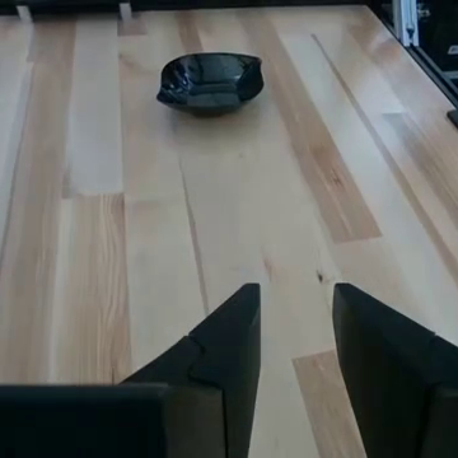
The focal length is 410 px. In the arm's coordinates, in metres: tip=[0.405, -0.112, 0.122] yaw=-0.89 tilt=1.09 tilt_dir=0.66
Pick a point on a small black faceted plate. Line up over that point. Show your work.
Small black faceted plate: pixel (213, 82)
Where the gripper would land: (278, 444)
Error right in the picture ≈ -0.052 m
Error up in the picture ≈ 0.288 m
Picture right, in the arm's axes = (cos(yaw), sin(yaw)) = (cos(-0.89), sin(-0.89)) = (0.629, -0.777)
Picture up, in the arm's axes = (-sin(yaw), cos(yaw)) = (0.777, 0.629)
Move = error right · picture right + error up · picture up = -0.052 · (0.629, -0.777) + 0.288 · (0.777, 0.629) = (0.191, 0.222) m
Target = tip + move = (0.405, -0.112) + (0.191, 0.222) = (0.596, 0.110) m
Distance to move = √(0.191² + 0.222²) = 0.293 m
Lined up before the move (within 0.02 m)? 0.293 ≥ 0.02, so no
